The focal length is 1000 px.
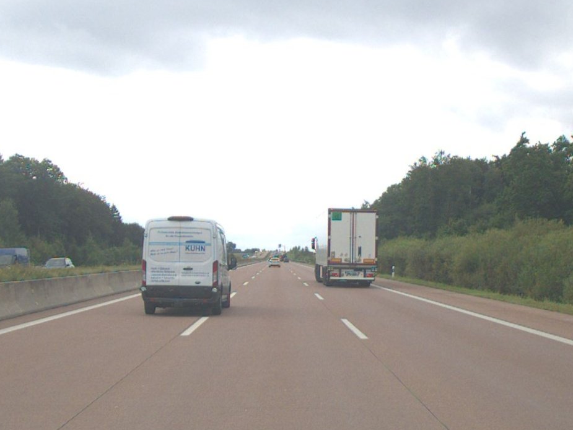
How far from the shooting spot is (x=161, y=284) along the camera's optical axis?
23307 millimetres

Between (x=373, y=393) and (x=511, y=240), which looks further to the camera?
(x=511, y=240)

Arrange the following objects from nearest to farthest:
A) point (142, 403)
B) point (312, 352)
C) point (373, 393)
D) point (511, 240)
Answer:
point (142, 403) < point (373, 393) < point (312, 352) < point (511, 240)

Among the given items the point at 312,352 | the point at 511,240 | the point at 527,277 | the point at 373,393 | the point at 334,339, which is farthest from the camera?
the point at 511,240

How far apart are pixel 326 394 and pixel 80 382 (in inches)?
122

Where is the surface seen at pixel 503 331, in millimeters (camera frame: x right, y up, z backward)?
(4607, -2343, -21078)

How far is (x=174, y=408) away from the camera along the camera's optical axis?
1005 cm

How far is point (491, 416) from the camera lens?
32.4 ft

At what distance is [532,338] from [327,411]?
10.2 m

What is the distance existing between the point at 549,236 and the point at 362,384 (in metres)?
42.3

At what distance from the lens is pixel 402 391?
37.4 ft

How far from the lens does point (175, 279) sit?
23.3 m

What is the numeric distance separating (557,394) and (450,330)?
958 cm

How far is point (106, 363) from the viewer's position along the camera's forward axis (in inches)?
559

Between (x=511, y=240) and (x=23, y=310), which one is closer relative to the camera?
(x=23, y=310)

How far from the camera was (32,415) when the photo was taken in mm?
9477

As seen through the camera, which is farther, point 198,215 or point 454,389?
point 198,215

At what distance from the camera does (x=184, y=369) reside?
13459mm

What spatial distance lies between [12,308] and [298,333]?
8.18m

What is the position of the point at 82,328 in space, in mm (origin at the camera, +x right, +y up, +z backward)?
(-4231, -2249, -20783)

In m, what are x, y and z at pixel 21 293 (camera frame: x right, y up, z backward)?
(-6.81, -1.95, -25.76)

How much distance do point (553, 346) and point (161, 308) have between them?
9582 millimetres

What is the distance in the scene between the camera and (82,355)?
1526 cm
